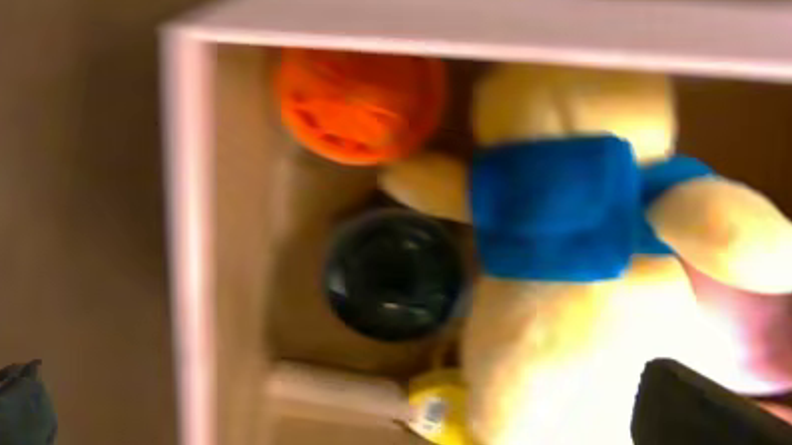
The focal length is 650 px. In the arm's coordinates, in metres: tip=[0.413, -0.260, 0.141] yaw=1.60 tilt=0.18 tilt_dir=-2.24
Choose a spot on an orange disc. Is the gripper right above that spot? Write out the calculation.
Orange disc: at (360, 98)
Going straight down, the gripper lands at: (395, 163)
Error right in the image ≈ -0.010 m
Error up in the image ≈ 0.020 m
Image right, in the arm's axes = (cos(yaw), sin(yaw)) = (cos(1.60), sin(1.60)) = (-0.029, 1.000)
Image up, in the arm's axes = (-sin(yaw), cos(yaw)) = (-1.000, -0.029)
Move = error right * image right + error up * image up = -0.010 * (-0.029, 1.000) + 0.020 * (-1.000, -0.029) = (-0.020, -0.011) m
Target = tip + move = (0.413, -0.260) + (-0.020, -0.011) = (0.393, -0.271) m
Distance to move = sqrt((-0.020)^2 + (-0.011)^2) = 0.023 m
Lined up (within 0.02 m)? 0.023 >= 0.02, so no
